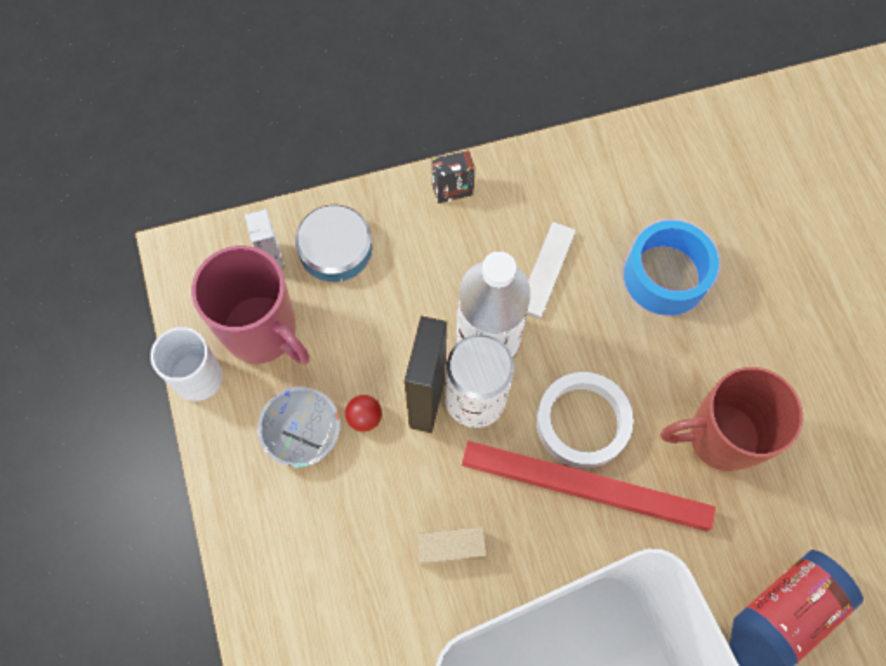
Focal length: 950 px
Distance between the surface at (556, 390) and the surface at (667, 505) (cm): 16.4 cm
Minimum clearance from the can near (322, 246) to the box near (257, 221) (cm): 1.9 cm
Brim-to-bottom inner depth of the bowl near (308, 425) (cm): 2.3 cm
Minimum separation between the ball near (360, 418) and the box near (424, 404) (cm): 3.0 cm
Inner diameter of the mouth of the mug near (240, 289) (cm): 8.4 cm
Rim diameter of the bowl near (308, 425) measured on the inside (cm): 7.9 cm
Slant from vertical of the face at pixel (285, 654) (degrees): 90°
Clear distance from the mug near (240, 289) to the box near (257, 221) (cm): 2.1 cm
